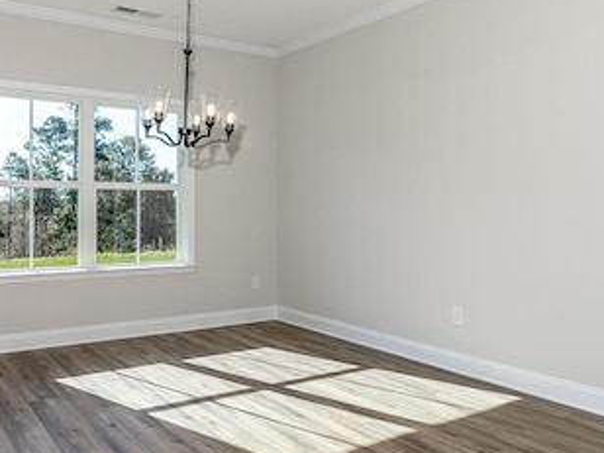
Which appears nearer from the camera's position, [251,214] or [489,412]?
[489,412]

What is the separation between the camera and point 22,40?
4792 mm

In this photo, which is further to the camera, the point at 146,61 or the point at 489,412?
the point at 146,61

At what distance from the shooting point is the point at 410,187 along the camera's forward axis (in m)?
4.81

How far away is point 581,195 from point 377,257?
1.81 m

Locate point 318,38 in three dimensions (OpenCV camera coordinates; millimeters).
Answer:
(145, -1779, 5641)

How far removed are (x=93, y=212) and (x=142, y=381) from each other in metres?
1.77

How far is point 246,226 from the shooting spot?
6.09m

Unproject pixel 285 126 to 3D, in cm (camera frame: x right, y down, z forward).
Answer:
(-18, -103, 614)

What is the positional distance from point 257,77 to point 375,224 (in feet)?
6.84

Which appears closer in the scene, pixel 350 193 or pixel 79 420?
pixel 79 420

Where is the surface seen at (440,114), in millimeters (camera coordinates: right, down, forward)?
(1023, -842, 4558)

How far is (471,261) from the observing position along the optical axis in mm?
4358

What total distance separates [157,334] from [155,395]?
1.72 metres

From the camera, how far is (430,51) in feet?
15.1

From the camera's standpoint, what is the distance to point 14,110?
15.9 ft

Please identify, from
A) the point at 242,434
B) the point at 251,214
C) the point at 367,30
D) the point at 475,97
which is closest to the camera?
the point at 242,434

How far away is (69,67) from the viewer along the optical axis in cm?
502

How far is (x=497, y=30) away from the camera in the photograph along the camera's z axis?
13.6 ft

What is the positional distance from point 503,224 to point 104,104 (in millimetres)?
3472

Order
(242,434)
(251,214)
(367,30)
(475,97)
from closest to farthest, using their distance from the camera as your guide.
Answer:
1. (242,434)
2. (475,97)
3. (367,30)
4. (251,214)

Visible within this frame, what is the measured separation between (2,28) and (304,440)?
3.96 meters

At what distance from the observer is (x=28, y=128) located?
489cm
